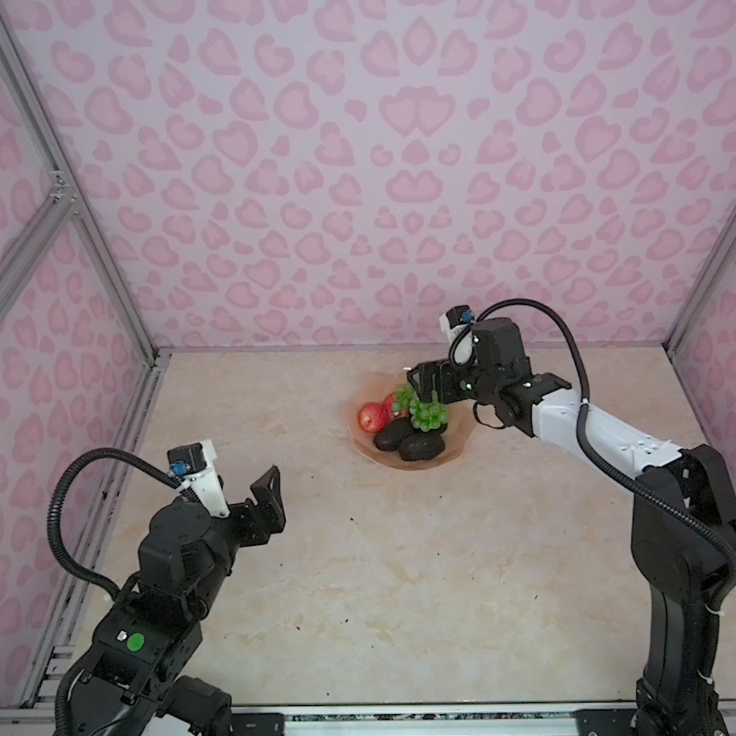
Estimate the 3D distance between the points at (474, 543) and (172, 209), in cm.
80.8
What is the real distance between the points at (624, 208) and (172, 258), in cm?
87.0
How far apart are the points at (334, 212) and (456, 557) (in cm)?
65.6
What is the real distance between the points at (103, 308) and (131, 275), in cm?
8.7
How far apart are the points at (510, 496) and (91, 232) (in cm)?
90.6
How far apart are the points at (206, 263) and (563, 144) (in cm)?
70.0
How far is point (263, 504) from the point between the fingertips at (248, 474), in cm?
9.6
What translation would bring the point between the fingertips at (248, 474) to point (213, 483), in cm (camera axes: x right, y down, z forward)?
-1.4, -0.6, -10.8
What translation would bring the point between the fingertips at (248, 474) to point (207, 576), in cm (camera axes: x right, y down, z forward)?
0.4, 7.4, -18.5
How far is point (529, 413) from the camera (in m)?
0.692
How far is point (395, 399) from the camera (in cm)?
104.2
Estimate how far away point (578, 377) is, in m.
0.689
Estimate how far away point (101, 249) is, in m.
1.042
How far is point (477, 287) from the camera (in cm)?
114.8
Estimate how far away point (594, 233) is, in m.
1.059
